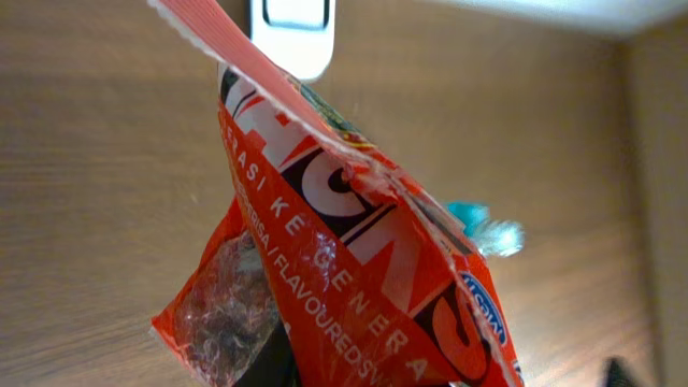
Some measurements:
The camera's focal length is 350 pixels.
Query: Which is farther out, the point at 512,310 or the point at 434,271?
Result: The point at 512,310.
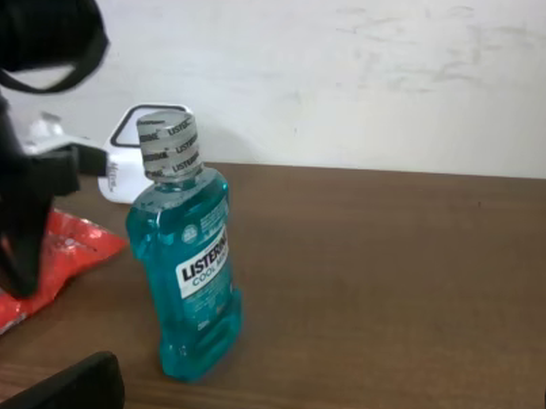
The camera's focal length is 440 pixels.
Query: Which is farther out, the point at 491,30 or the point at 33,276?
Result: The point at 491,30.
